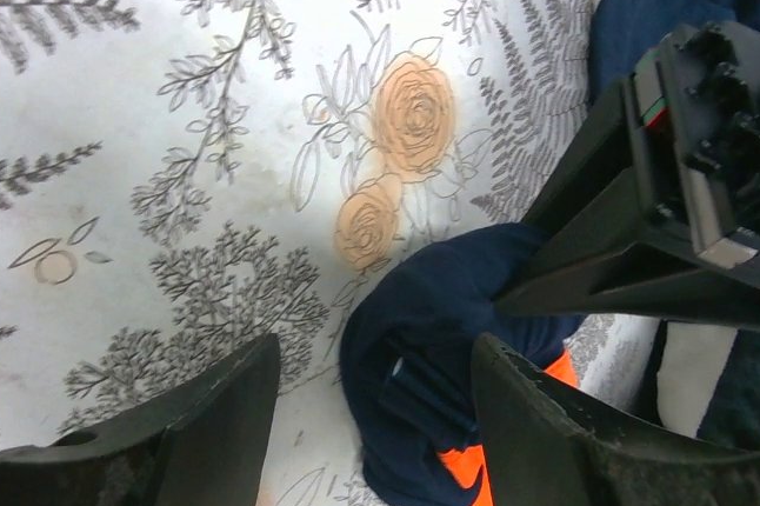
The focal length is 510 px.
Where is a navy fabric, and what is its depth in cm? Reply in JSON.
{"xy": [418, 320], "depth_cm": 15.1}
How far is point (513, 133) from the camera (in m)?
0.211
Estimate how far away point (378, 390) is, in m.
0.160
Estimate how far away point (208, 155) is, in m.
0.128
